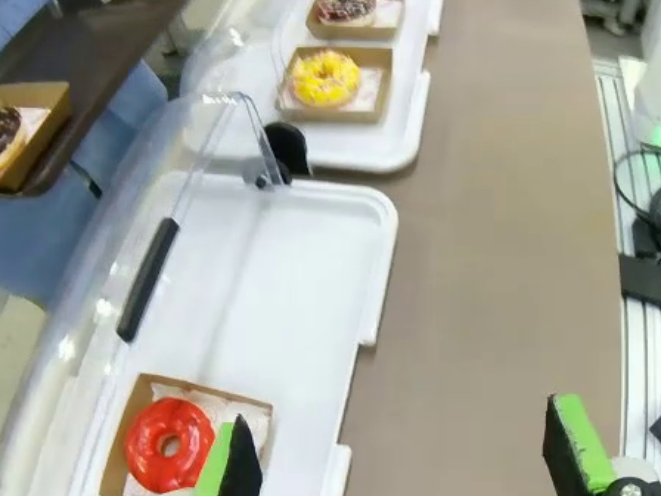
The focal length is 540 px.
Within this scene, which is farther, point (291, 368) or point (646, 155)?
point (646, 155)

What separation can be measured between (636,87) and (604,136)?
12.97 inches

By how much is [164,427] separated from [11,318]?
4.958ft

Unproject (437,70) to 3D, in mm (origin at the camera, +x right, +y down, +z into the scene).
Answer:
(152, -256, 729)

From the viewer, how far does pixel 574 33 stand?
76.1 cm

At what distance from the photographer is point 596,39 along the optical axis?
6.812 ft

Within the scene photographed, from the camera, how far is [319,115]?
2.188ft

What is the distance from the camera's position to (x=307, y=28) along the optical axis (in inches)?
30.21

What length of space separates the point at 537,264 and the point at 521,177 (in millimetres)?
121

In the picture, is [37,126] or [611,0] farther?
[611,0]

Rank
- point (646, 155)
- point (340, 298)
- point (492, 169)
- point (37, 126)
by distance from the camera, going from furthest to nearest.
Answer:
point (646, 155), point (492, 169), point (340, 298), point (37, 126)

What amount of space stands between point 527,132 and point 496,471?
1.395 feet

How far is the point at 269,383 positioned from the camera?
502mm

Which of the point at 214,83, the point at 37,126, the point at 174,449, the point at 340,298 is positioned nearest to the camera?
the point at 37,126

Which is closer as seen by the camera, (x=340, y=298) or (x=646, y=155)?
(x=340, y=298)

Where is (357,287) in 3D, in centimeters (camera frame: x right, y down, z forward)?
(2.8, 4.0, 54.8)

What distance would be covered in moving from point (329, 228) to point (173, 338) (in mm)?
208

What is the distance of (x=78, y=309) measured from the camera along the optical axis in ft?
1.215

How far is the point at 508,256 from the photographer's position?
1.824 feet

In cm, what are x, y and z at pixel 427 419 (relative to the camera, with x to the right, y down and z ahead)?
(8.9, 16.0, 47.3)

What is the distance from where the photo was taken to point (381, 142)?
0.644 m

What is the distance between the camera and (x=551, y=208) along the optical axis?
58.3 cm

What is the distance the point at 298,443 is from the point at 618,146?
2.338 ft
